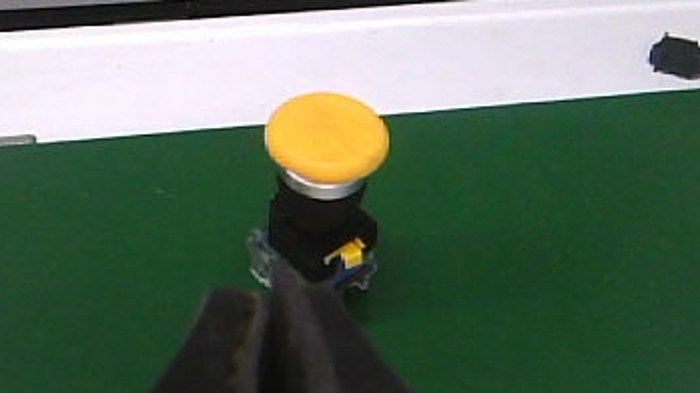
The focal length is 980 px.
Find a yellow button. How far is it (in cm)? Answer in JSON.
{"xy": [329, 139], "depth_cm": 28.7}
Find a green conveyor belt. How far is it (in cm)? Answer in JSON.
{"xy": [654, 249], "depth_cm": 36.4}
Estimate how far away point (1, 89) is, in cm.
52.3
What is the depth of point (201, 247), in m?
0.358
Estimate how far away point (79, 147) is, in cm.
39.3
